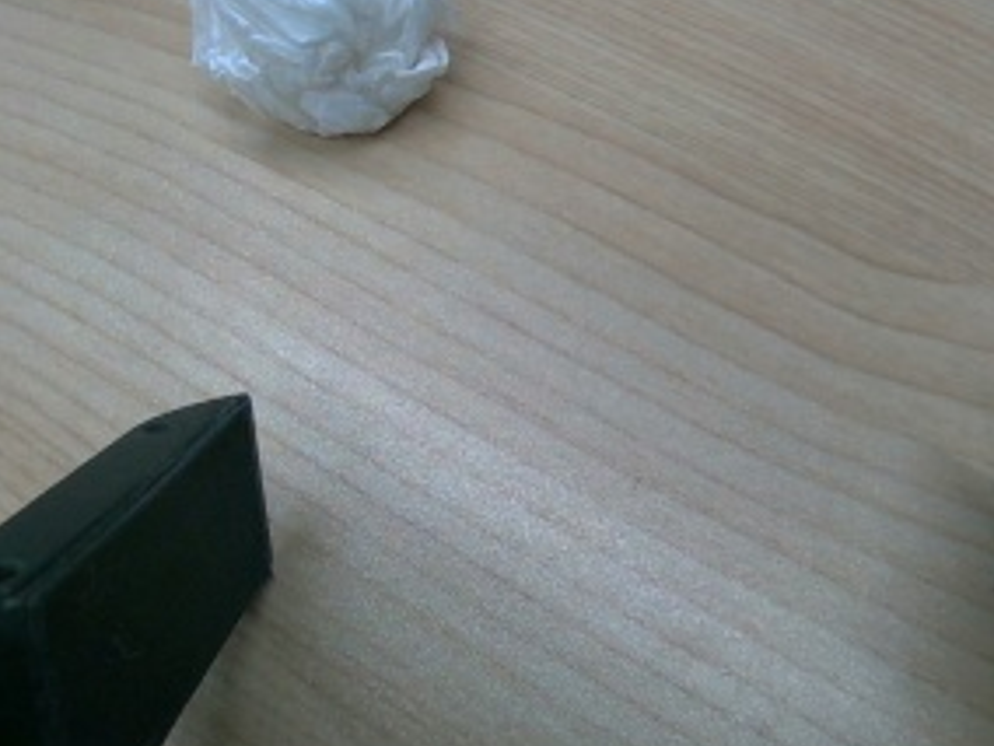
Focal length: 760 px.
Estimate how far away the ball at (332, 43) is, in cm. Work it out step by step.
Real size: about 3.9 cm
Opposite edges: (194, 43), (446, 43)
Size in pixels = 446 - 194 = 252 px
Depth = focal length * real size / size in pixels = 760 * 3.9 / 252 = 11.8 cm
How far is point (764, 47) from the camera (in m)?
0.137
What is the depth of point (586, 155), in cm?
12.6
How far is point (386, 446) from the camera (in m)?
0.104
